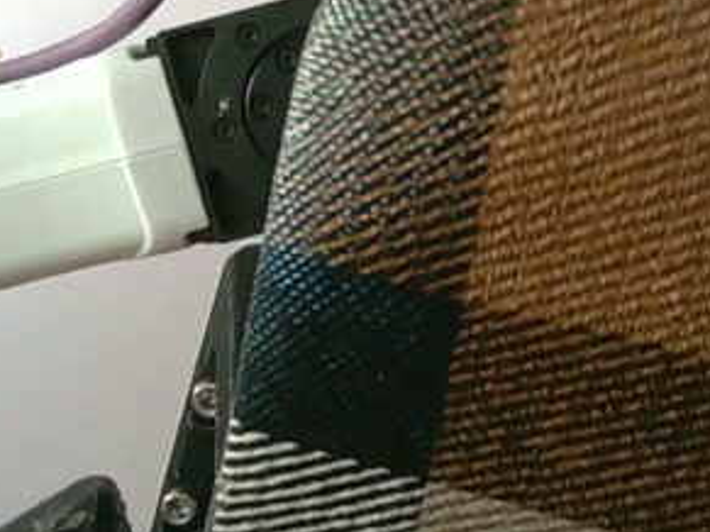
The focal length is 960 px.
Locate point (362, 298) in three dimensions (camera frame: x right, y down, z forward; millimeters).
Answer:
(1, 3, 77)

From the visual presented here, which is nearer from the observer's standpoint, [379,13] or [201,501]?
[379,13]

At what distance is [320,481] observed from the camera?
0.082 metres

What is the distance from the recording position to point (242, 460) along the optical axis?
0.084 m

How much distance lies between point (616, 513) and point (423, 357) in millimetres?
20

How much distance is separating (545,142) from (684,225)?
0.012 m

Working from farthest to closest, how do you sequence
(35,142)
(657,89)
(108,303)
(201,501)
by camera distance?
(108,303) > (35,142) > (201,501) > (657,89)

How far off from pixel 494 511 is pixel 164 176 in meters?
0.189

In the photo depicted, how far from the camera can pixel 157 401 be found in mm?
662

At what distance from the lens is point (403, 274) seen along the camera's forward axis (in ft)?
0.247

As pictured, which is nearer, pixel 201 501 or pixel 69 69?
pixel 201 501

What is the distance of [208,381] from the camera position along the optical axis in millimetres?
175

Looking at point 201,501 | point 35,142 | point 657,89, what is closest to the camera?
point 657,89

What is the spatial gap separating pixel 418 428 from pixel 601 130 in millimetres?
28

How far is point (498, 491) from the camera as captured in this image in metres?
0.078

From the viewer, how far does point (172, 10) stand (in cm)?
59.4

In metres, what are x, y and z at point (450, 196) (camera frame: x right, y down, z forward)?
(0.007, -0.005, 0.073)

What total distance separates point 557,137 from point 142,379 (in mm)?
615

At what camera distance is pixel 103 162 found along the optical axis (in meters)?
0.258

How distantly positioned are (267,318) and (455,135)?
0.073ft

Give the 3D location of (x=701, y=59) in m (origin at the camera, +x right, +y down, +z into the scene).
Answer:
(0.025, -0.015, 0.067)

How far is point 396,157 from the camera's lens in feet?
0.241

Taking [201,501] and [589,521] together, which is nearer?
[589,521]
